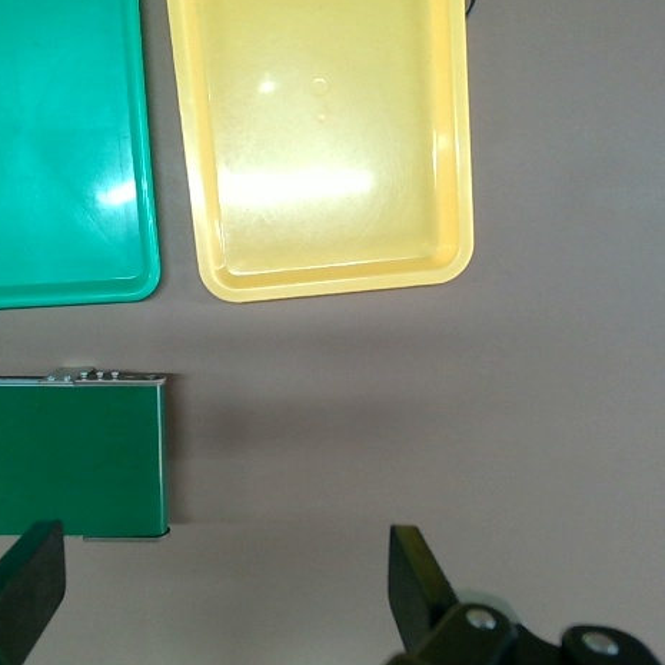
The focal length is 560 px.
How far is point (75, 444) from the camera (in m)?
0.516
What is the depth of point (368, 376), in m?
0.575
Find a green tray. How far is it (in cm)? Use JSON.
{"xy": [9, 92], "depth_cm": 53.2}
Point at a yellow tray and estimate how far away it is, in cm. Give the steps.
Position in the image: (323, 99)
Opposite edges: (185, 147), (468, 136)
Apparent size = √((468 - 185)² + (147 - 136)²) = 283 px
Real size ≈ 26.5 cm
Depth = focal length × real size / apparent size = 560 × 26.5 / 283 = 52.4 cm
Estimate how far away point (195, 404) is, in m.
0.580
